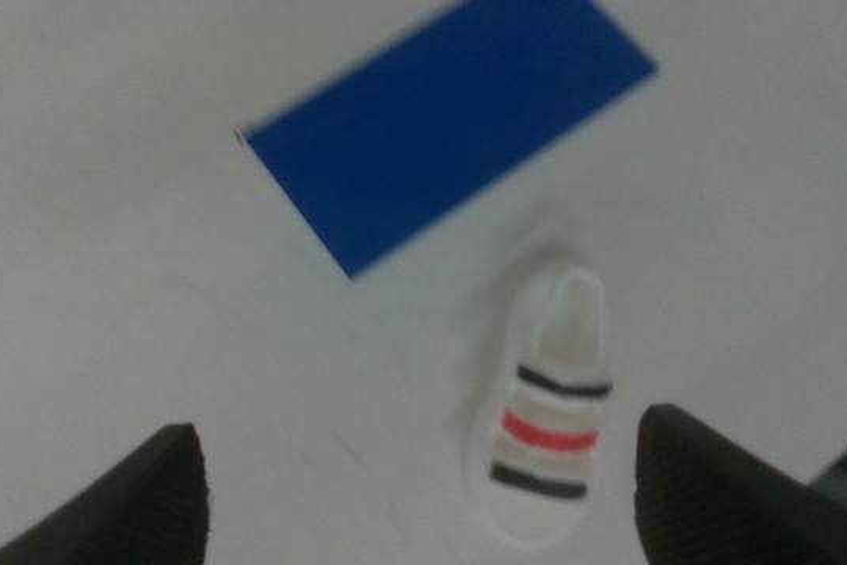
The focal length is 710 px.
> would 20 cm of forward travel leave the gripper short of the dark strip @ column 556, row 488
nope
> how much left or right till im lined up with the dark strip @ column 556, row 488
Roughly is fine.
0.06 m to the right
